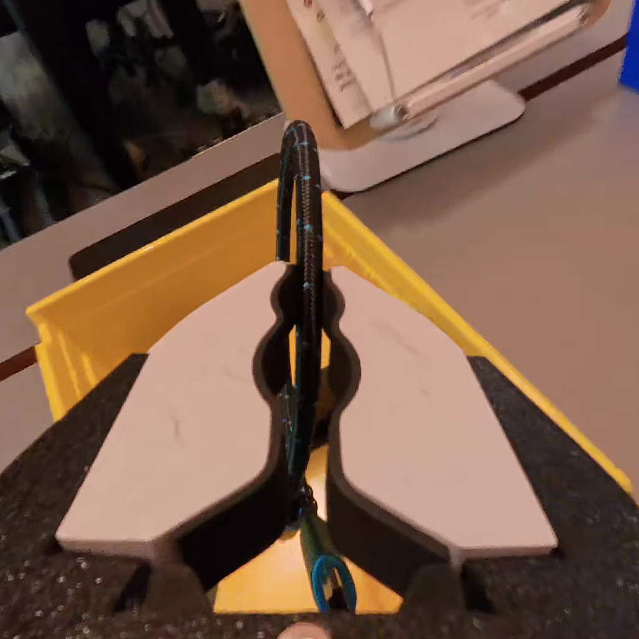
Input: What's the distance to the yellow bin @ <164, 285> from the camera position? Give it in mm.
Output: 364
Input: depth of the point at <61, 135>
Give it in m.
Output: 2.09
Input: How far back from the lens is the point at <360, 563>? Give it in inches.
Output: 3
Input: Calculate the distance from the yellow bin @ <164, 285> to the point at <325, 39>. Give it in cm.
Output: 21
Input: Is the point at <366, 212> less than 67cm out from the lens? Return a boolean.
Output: true
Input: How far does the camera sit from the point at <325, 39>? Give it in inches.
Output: 14
